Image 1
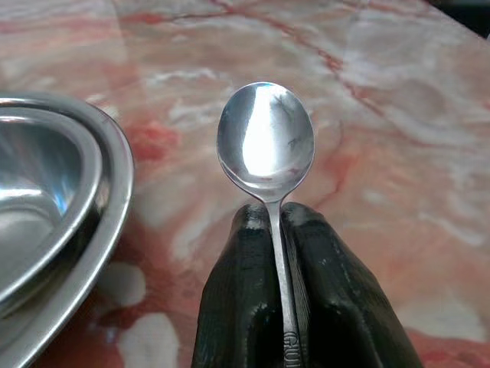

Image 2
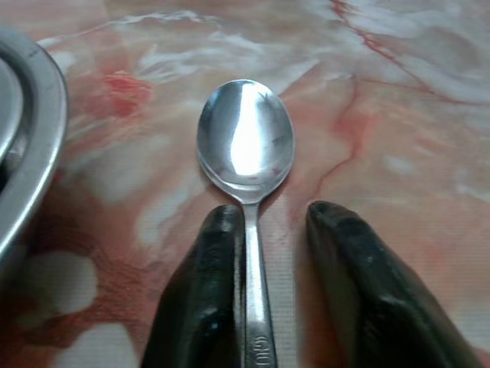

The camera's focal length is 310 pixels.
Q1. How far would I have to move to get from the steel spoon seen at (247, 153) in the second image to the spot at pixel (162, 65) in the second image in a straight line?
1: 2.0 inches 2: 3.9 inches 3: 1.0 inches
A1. 2

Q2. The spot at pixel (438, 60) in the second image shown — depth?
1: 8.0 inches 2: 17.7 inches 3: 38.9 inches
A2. 1

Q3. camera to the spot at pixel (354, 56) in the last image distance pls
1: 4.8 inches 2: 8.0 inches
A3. 2

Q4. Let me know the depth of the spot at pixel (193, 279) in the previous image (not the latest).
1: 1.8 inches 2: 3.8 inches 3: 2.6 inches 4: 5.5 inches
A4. 4

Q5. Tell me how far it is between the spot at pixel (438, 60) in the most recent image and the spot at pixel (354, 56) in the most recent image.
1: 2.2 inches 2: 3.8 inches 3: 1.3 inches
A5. 1

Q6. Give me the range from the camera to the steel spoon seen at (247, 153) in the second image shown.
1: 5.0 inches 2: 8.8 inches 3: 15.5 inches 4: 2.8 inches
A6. 1

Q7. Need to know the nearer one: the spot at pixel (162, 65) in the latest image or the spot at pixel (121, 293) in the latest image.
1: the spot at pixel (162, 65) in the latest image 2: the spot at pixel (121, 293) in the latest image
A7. 2

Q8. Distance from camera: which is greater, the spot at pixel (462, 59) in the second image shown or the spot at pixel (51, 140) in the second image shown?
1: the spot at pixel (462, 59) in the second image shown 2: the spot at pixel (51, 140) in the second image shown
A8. 1

